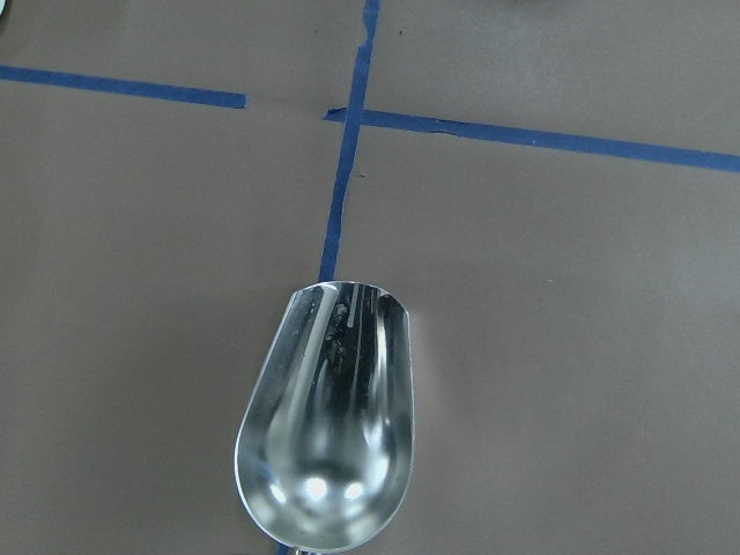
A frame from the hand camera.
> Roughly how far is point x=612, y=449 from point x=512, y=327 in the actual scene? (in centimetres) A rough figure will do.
9 cm
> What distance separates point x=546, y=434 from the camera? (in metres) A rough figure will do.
0.32 m
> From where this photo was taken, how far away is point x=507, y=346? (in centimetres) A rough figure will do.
33 cm
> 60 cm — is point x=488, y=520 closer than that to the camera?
yes
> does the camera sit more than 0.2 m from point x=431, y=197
yes
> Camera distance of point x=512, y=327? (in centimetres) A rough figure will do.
33 cm
